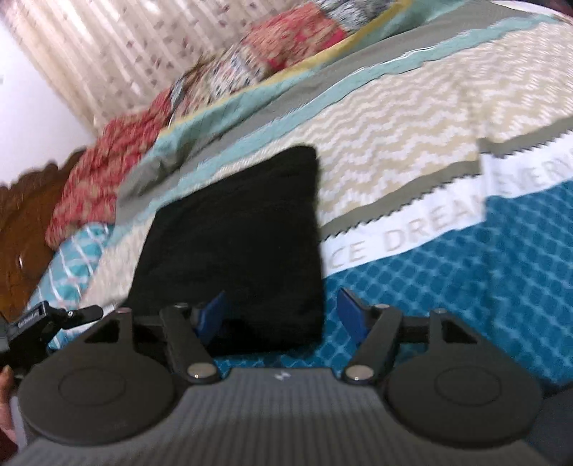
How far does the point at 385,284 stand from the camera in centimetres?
16.0

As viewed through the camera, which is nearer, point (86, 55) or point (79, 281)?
point (79, 281)

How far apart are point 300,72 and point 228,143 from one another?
24.4 centimetres

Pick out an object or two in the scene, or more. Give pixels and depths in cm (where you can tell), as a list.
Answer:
- patterned bedspread (412,143): 22.0 cm
- curtain (125,47): 101.1 cm
- wooden headboard (22,229)
- black pants (236,237)

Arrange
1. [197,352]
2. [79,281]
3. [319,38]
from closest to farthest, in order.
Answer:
[197,352]
[319,38]
[79,281]

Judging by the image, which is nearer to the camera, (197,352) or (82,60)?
(197,352)

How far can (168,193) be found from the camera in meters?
0.682

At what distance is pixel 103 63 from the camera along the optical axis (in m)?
1.045

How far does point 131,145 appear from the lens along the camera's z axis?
3.204ft

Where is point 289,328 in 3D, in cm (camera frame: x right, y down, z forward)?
(0.5, 5.6, 14.4)

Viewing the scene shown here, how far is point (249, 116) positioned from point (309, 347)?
599 millimetres

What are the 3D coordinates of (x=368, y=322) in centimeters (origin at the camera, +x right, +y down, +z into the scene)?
(3.3, 3.5, 9.2)

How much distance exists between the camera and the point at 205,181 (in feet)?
1.784

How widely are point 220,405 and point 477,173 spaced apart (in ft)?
0.677

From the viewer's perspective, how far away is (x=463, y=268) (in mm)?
129

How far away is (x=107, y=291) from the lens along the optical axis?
1.651ft

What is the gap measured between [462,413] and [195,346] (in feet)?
0.224

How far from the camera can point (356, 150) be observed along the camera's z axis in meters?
0.283
